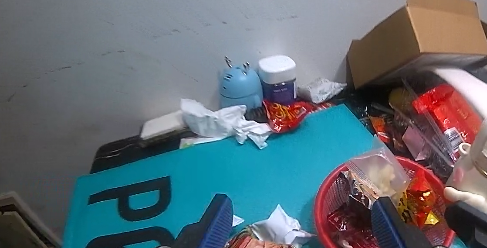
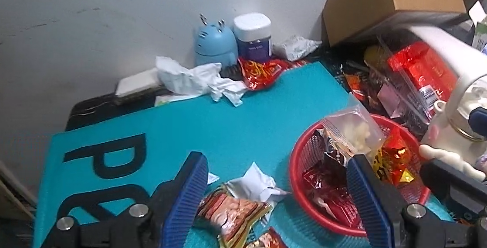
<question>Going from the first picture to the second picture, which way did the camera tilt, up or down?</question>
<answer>down</answer>
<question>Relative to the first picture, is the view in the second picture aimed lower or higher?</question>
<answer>lower</answer>
